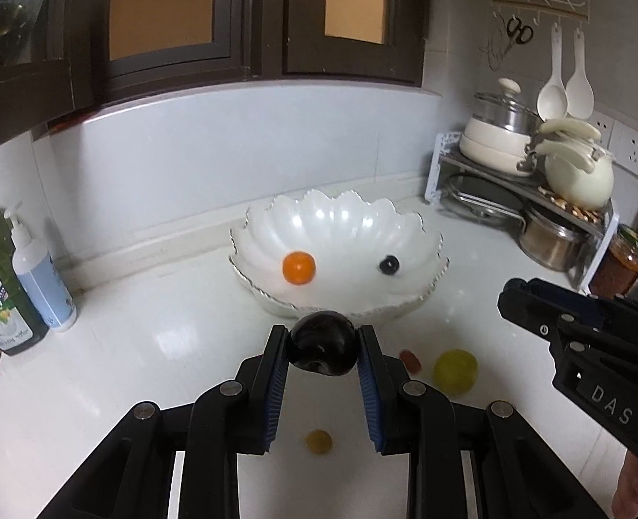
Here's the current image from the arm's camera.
- pixel x=456, y=162 distance from viewpoint (cm): 52.3
- real distance pixel x=483, y=294 to pixel x=562, y=315 (cm): 32.5
- sensor-to-pixel x=446, y=340 distance (cm): 32.8
- pixel x=562, y=315 depth value (cm): 10.0
- depth of pixel x=110, y=241 (cm): 37.2
- sensor-to-pixel x=375, y=102 distance (cm): 48.7
